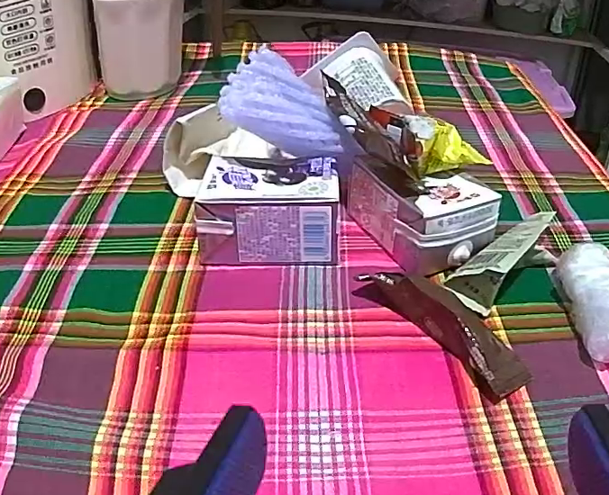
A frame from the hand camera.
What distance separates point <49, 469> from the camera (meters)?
0.18 meters
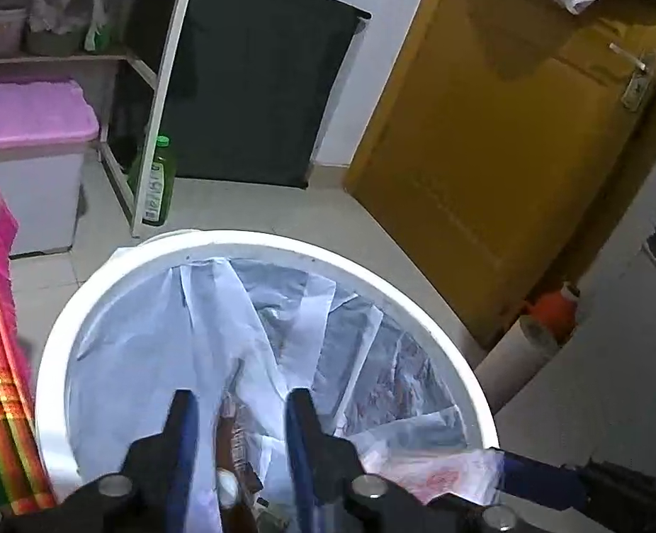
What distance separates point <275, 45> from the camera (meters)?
1.16 meters
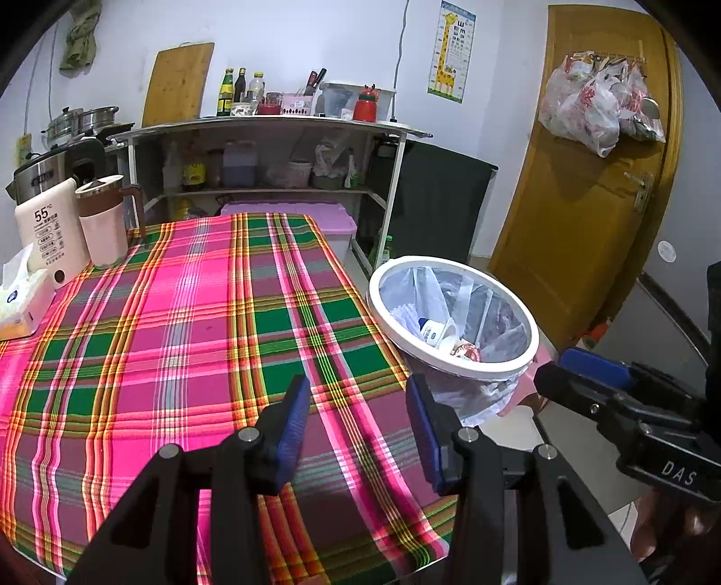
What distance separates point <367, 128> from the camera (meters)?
0.85 meters
